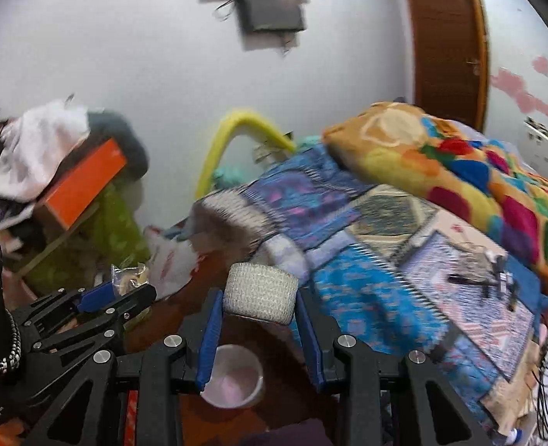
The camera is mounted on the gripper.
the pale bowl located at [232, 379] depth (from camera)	64.4 centimeters
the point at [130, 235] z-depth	63.7 centimeters
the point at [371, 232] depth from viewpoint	47.7 centimeters
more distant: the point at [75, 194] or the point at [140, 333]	the point at [140, 333]
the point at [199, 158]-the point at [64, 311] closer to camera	the point at [64, 311]
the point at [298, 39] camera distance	116.1 centimeters
